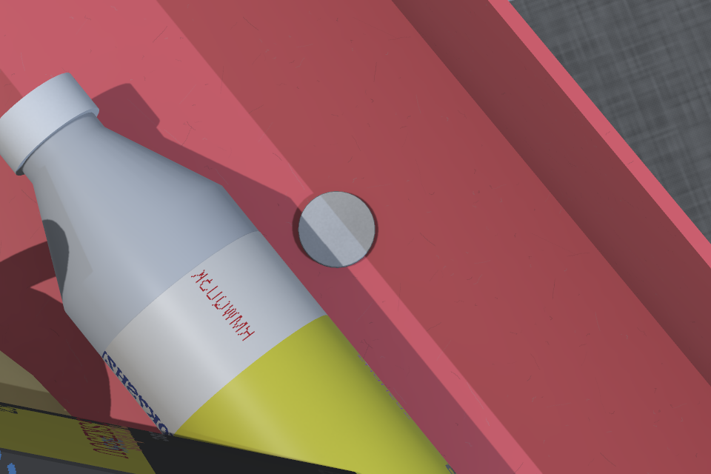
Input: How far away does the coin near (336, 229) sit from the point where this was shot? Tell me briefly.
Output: Around 0.944 m.
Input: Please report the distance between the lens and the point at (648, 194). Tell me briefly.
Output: It's roughly 0.831 m from the lens.
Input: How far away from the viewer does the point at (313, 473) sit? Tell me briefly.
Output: I'd estimate 0.857 m.
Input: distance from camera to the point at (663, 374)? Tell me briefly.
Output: Depth: 0.940 m.
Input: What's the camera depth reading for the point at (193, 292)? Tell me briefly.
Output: 0.885 m, roughly.
